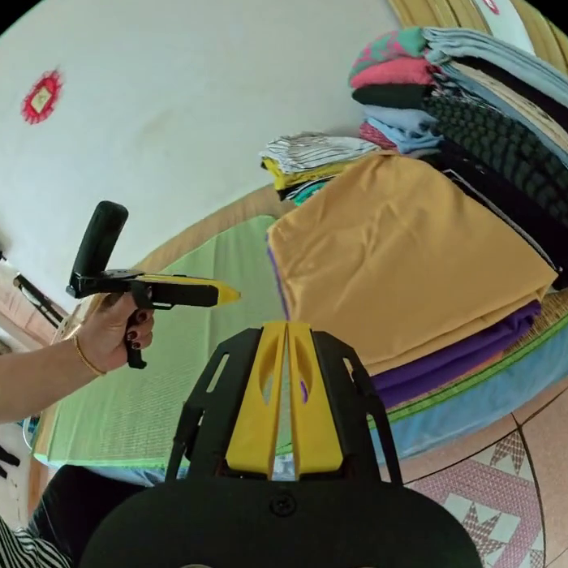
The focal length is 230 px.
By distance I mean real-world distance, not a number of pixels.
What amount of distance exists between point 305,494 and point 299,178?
0.654 metres

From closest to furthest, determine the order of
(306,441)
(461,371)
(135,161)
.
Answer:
(306,441), (461,371), (135,161)

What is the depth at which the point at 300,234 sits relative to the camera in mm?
404

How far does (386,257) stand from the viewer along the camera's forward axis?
289 mm

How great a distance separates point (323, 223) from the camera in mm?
400

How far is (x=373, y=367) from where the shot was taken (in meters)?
0.220

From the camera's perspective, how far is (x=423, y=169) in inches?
13.46

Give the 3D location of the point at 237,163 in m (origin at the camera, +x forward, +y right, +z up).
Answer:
(0.892, -0.192, 0.512)

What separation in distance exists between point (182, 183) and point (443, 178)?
0.945m

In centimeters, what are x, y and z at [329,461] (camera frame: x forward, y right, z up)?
(5.1, 1.4, -5.0)

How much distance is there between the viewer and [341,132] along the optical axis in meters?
0.842

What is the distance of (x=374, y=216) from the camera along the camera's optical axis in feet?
1.156

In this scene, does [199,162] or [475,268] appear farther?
[199,162]

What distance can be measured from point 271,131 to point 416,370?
953 mm

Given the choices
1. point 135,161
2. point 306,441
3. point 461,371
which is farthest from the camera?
point 135,161

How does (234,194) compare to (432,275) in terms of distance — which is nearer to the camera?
(432,275)

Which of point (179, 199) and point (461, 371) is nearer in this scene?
point (461, 371)

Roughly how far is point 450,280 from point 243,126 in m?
0.903

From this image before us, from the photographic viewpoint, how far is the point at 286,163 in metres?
0.600

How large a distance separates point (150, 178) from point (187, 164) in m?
0.171

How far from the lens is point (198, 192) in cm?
94.6

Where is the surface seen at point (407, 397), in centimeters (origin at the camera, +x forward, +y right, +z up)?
(21.5, 14.5, -12.4)

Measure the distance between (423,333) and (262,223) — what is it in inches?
22.67
